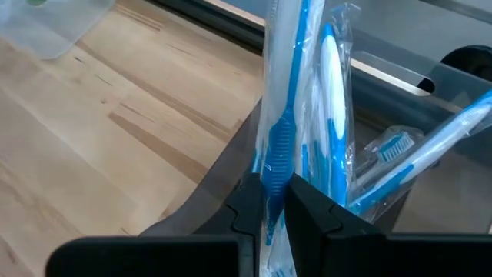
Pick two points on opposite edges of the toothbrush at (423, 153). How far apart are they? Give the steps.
True size ~ 1.1 cm
Edge pixels: (419, 148), (432, 164)
Size in the image = sqrt((432 - 419)**2 + (164 - 148)**2) = 21 px
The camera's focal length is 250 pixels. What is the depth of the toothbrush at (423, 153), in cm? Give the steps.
Distance = focal length * true size / size in the image = 250 * 1.1 / 21 = 13.1 cm
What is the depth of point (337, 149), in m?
0.134
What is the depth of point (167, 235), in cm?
20.1
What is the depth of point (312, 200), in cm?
7.5
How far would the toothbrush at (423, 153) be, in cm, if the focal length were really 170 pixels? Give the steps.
Distance = focal length * true size / size in the image = 170 * 1.1 / 21 = 8.9 cm
